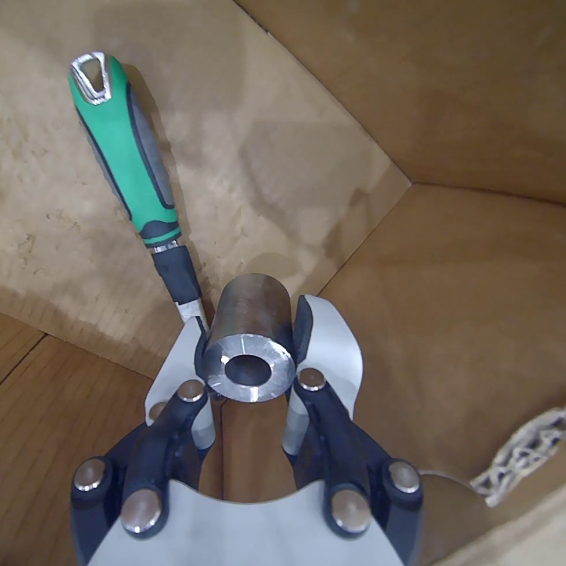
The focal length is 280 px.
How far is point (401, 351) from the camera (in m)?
0.131
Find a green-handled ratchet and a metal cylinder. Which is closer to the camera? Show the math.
Green-handled ratchet: pixel (119, 133), depth ~ 12.8 cm
Metal cylinder: pixel (248, 356), depth ~ 10.7 cm
Compare the depths: 10.7 < 12.8
Closer: metal cylinder
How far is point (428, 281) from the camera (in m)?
0.137
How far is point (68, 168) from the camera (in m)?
0.150
